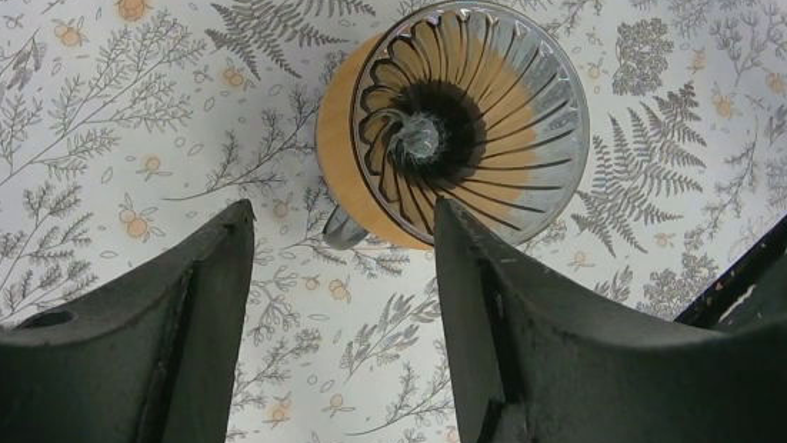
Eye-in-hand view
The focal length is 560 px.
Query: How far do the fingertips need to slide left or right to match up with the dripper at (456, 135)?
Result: Probably 0.060 m right.
